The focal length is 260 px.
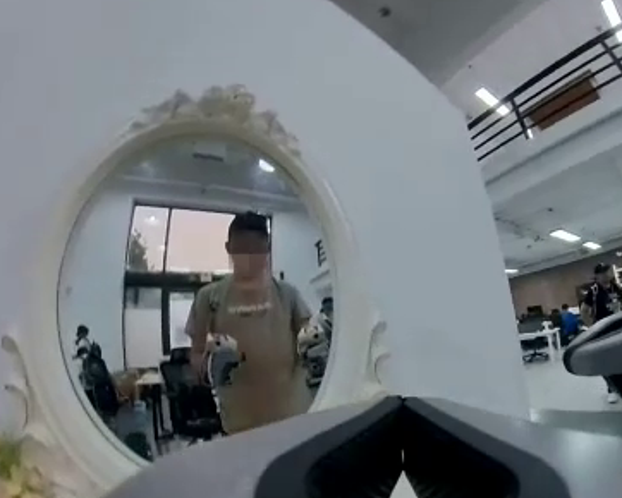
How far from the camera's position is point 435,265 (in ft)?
2.035

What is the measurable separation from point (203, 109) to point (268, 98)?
6.11 inches

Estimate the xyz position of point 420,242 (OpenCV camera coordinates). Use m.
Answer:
(0.276, -0.019, 0.623)

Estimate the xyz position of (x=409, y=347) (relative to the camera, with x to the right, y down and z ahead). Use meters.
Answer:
(0.208, 0.221, 0.516)

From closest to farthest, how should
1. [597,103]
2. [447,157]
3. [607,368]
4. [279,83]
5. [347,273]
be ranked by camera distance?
[607,368]
[347,273]
[279,83]
[447,157]
[597,103]

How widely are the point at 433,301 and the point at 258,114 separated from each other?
0.578 meters

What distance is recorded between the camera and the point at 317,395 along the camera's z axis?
423mm

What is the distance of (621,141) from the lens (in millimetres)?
1116

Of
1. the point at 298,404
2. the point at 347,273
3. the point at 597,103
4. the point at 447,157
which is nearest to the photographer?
the point at 298,404

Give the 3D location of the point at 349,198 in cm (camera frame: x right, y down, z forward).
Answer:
(8.3, -11.5, 57.9)

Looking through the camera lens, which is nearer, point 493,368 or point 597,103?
point 493,368

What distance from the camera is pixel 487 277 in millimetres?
702

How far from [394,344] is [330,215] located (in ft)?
0.989

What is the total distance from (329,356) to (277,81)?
0.627m

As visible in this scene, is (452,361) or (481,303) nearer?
(452,361)

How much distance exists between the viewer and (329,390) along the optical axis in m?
0.418

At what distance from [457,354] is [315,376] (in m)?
0.387

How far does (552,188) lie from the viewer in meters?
2.160

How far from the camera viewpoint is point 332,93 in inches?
26.17

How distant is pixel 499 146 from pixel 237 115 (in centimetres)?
334.9

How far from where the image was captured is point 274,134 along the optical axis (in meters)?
0.525

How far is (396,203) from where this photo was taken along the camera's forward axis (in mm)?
632
